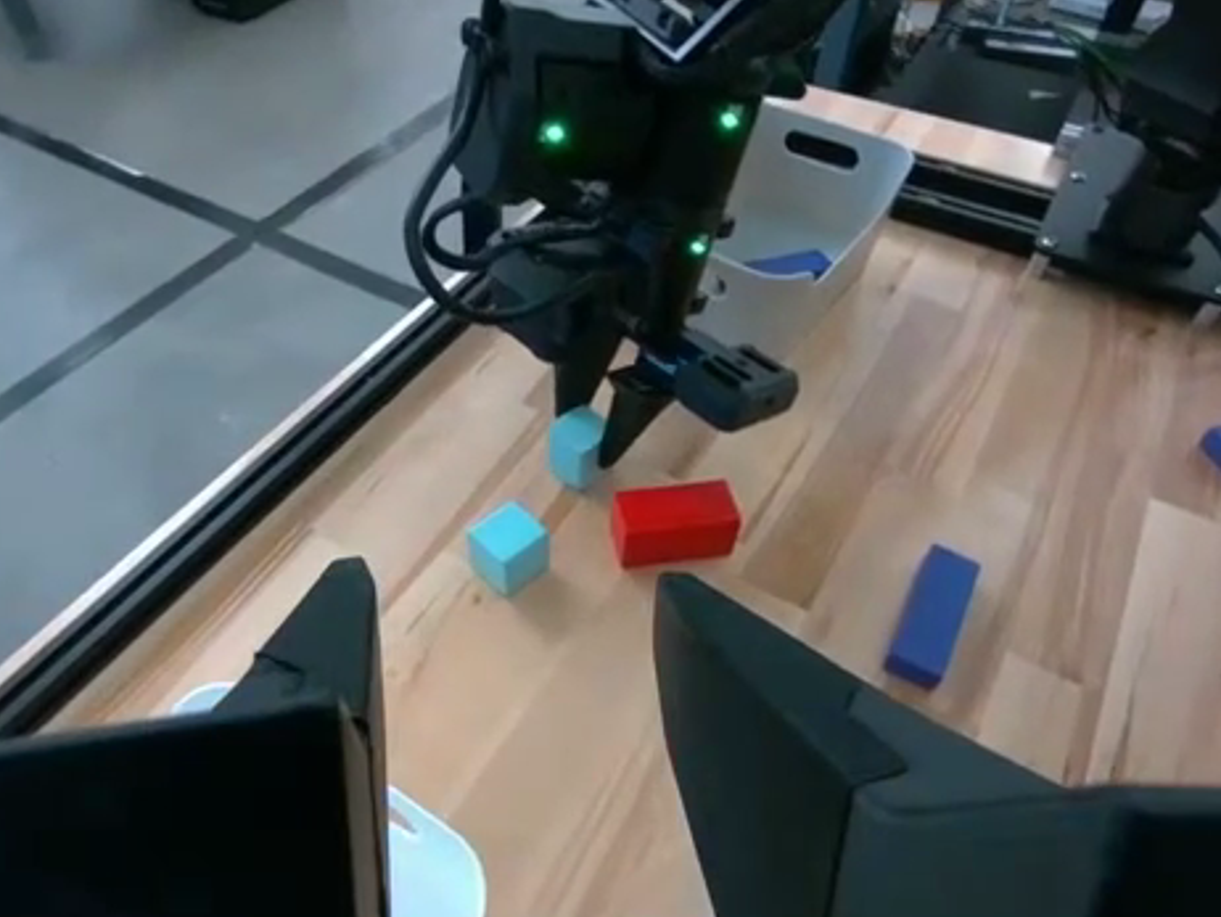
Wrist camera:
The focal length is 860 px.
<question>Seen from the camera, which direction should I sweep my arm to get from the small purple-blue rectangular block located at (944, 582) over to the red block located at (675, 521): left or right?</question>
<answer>left</answer>
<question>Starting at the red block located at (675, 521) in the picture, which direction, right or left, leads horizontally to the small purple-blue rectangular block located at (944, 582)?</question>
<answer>right</answer>
